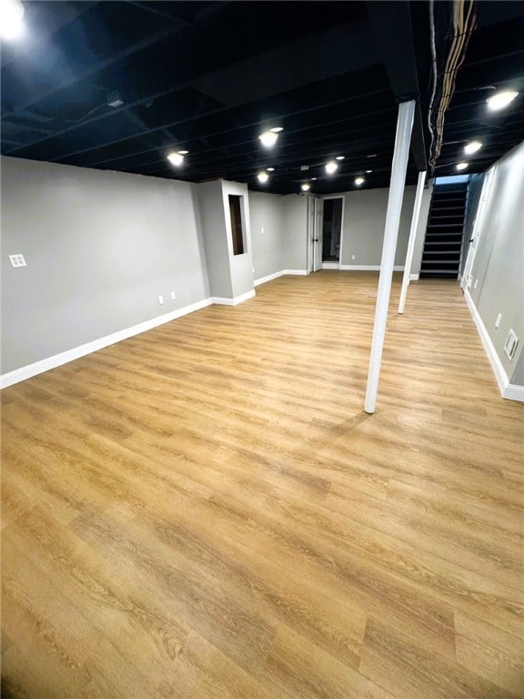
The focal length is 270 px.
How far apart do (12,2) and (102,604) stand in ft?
8.02

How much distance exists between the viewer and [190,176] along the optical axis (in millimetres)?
4398

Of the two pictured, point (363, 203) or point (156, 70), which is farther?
point (363, 203)

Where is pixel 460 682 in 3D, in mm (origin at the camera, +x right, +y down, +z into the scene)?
(668, 1117, 915)

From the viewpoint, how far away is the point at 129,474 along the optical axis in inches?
70.7

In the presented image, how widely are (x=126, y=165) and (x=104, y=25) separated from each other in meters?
2.58

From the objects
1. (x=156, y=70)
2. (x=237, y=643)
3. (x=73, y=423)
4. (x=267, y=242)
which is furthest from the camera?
(x=267, y=242)

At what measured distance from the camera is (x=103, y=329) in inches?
152

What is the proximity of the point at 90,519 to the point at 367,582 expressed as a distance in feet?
4.82

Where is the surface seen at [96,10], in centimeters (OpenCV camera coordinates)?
(-68, -139, 112)

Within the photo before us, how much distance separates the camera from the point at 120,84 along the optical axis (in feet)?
5.25

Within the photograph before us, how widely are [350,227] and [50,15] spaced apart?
800cm

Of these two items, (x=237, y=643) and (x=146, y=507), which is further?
(x=146, y=507)

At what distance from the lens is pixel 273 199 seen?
7309mm

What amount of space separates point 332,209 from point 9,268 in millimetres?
9483

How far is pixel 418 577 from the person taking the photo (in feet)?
3.93

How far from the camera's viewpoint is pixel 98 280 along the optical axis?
12.1 feet

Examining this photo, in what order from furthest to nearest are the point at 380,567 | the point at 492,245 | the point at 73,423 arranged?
1. the point at 492,245
2. the point at 73,423
3. the point at 380,567

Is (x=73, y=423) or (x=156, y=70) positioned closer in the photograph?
(x=156, y=70)

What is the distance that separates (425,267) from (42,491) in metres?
8.43

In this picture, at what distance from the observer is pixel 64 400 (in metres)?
2.68

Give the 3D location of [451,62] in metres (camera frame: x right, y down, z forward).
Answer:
(0.98, -1.48, 1.40)

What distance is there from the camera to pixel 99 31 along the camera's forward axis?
1225 mm
